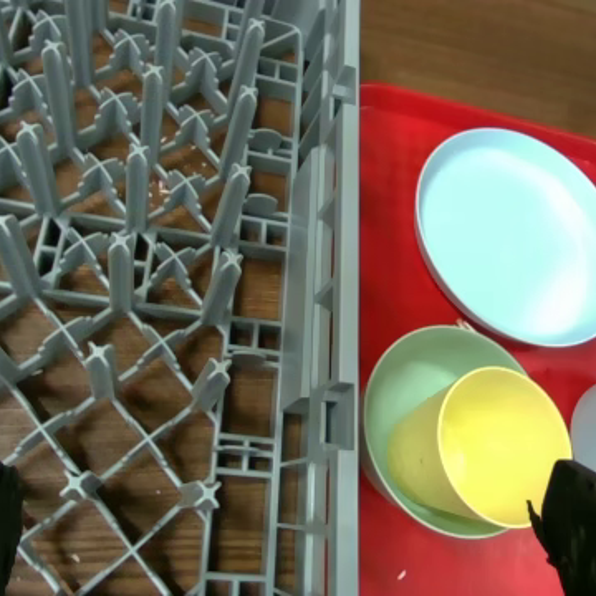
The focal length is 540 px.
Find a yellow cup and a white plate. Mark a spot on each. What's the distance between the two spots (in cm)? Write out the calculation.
Yellow cup: at (477, 446), depth ≈ 31.8 cm
White plate: at (519, 230), depth ≈ 42.6 cm
Difference across the image ≈ 15.9 cm
Depth difference = 42.6 - 31.8 = 10.8 cm
Distance = sqrt(difference across the image^2 + depth difference^2) = sqrt(15.9^2 + 10.8^2) = 19.2 cm
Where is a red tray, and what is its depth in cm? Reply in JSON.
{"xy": [497, 565], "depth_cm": 32.9}
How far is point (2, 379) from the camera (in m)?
0.274
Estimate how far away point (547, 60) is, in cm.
52.6
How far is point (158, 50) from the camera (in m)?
0.363
